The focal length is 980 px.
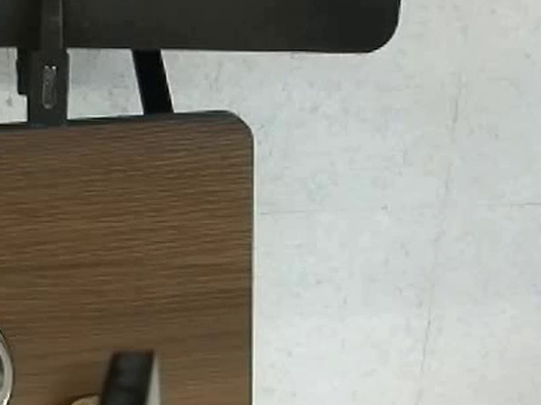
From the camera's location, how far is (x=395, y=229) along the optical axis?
1369mm

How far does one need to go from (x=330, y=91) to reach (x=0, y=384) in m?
0.781

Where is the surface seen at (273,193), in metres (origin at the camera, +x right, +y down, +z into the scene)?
(0.003, -0.011, 1.306)

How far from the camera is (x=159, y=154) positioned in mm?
562

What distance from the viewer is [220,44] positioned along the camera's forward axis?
488 mm

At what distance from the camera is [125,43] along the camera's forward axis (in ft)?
1.569

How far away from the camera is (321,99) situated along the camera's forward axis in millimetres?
1280

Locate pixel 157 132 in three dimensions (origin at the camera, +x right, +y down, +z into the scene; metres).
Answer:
(-0.064, -0.039, 0.558)

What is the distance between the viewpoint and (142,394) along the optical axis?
13.5cm

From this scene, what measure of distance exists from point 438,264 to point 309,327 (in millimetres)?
206

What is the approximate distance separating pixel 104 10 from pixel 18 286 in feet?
0.598

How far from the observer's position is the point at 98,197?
56.2cm

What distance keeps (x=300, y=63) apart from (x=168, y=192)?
0.714 m

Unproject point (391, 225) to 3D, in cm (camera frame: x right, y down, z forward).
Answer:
(16.7, 3.4, 136.6)

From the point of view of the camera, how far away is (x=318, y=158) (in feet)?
4.282

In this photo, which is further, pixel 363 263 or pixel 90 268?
pixel 363 263

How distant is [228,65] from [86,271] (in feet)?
2.281

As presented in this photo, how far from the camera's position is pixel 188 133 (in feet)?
1.842

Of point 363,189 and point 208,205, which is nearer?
point 208,205

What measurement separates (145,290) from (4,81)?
70.7 centimetres
